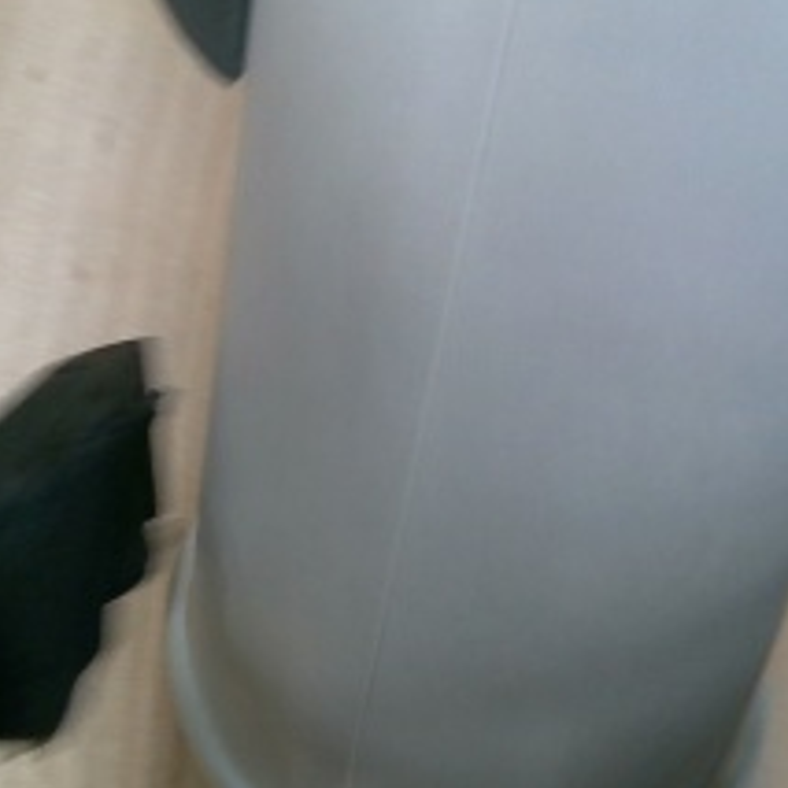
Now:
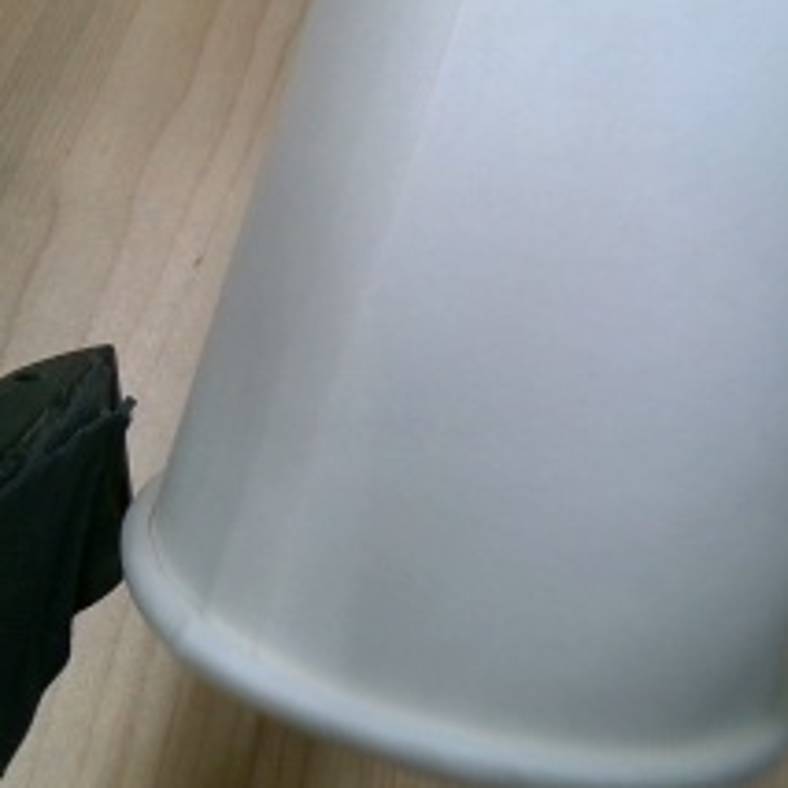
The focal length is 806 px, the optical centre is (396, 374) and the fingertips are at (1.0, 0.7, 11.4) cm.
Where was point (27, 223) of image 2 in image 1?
out of view
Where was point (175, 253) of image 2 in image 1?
[9, 67]
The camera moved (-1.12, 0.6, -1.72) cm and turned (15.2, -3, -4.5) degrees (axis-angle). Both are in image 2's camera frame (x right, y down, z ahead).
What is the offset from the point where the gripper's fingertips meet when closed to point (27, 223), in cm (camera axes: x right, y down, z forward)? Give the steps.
Match in image 1: out of view, so can't triangulate
Depth by eye ≈ 17.3 cm
Right of the camera = (x - centre x) * depth / focal length = (27 - 396) * 17.3 / 806 = -7.9 cm
Down from the camera = (y - centre y) * depth / focal length = (223 - 374) * 17.3 / 806 = -3.2 cm
Offset = (right, down, depth) - fingertips = (-7.9, -3.2, 17.3) - (1.0, 0.7, 11.4) = (-8.9, -3.9, 5.9) cm
Between the fingers? no
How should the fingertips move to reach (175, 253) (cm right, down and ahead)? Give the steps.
Match in image 1: (9, 67)
Lens distortion: small
Corrected for the turn = (9, 67) rotated by (-15.2, 3, 4.5) degrees = (98, 273)
Parallax in x = 98 - 175 = -77 px
Pixels from centre = 98 - 396 = -298 px
Depth = (focal length * move right - pixels from centre * move ahead) / parallax = (806 * (-1.12) - (-298) * (-1.72)) / (-77) = (-902.72 - 512.56) / (-77) = -1415.28 / (-77) = 18.4 cm
Right of the camera = (x - centre x) * depth / focal length = (175 - 396) * 18.4 / 806 = -5.0 cm
Down from the camera = (y - centre y) * depth / focal length = (253 - 374) * 18.4 / 806 = -2.8 cm
Offset = (right, down, depth) - fingertips = (-5.0, -2.8, 18.4) - (1.0, 0.7, 11.4) = (-6.0, -3.5, 7.0) cm
Between the fingers? no
